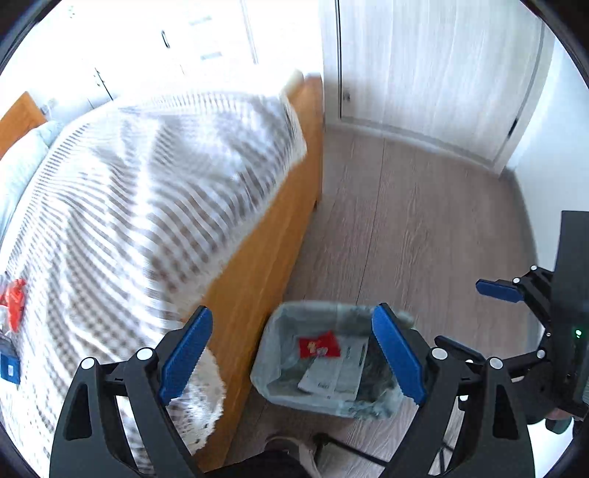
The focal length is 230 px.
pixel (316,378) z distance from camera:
43.8cm
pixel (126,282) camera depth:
16.1cm
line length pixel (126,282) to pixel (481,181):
118.9cm
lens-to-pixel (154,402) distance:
4.5cm
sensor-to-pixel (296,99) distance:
31.5cm
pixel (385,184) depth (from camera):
74.6cm
